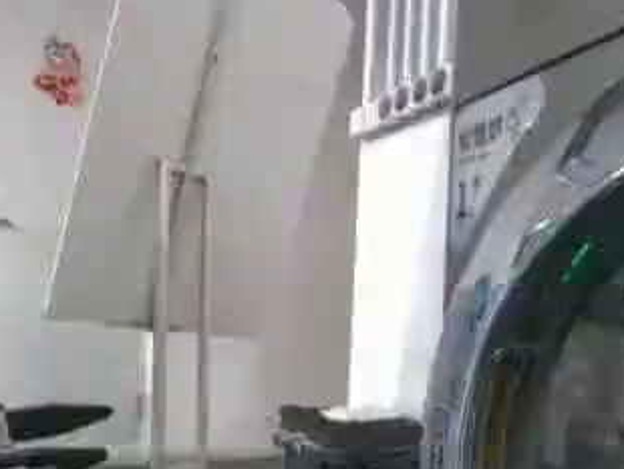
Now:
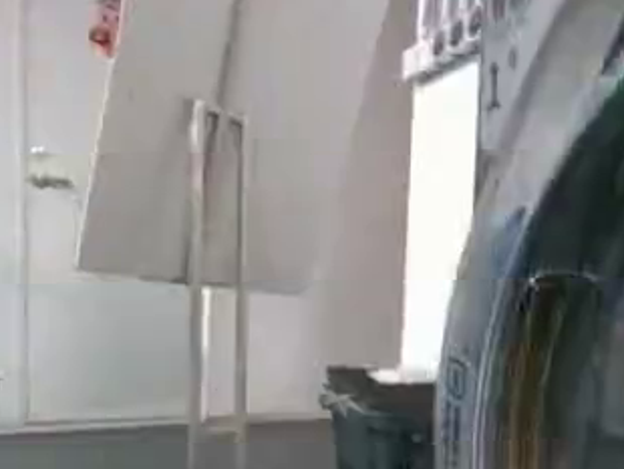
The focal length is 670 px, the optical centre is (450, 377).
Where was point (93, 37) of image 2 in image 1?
[38, 81]
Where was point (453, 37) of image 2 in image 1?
[398, 102]
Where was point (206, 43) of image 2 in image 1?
[175, 109]
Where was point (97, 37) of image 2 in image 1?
[43, 81]
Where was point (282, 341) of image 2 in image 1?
[226, 378]
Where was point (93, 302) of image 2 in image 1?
[34, 342]
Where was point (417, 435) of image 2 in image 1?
out of view
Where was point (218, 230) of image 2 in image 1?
[182, 279]
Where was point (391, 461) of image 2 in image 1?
out of view
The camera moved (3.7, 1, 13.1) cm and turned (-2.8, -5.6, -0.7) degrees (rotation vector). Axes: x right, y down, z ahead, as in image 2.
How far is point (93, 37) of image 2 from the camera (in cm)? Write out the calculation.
In image 1: (38, 81)
Lens distortion: too large to triangulate
Estimated depth ≈ 271.2 cm
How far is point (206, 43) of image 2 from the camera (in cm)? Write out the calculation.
In image 1: (175, 109)
Lens distortion: small
With the camera's turn undone = (175, 109) rotated by (2.8, 5.6, 0.7) degrees = (247, 77)
Shift in x = 247 − 206 = 41 px
Pixels from centre = 247 − 450 = -203 px
Depth = (focal length × move right − pixels from centre × move ahead) ÷ shift = (670 × 3.7 − (-203) × 13.1) ÷ 41 = (2479 − (-2659.3)) ÷ 41 = 5138.3 ÷ 41 = 125.3 cm
